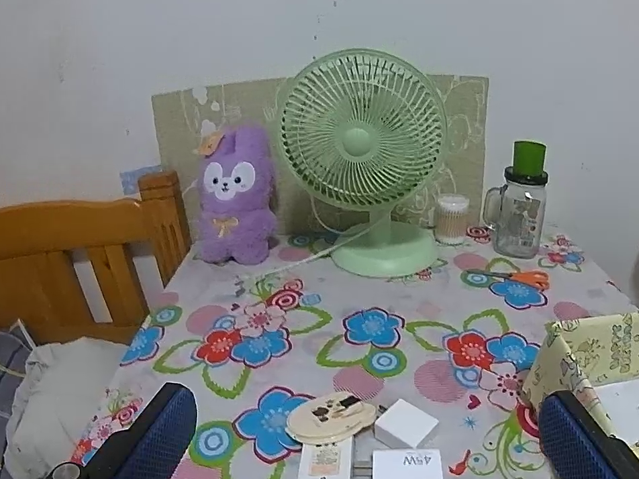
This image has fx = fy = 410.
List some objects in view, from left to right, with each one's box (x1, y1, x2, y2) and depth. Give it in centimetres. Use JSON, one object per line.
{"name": "purple plush toy", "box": [199, 125, 277, 264], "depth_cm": 62.3}
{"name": "green desk fan", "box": [276, 49, 446, 278], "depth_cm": 46.2}
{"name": "white power adapter", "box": [374, 399, 438, 449], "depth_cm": 34.0}
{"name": "orange scissors", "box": [468, 269, 550, 291], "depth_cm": 58.6}

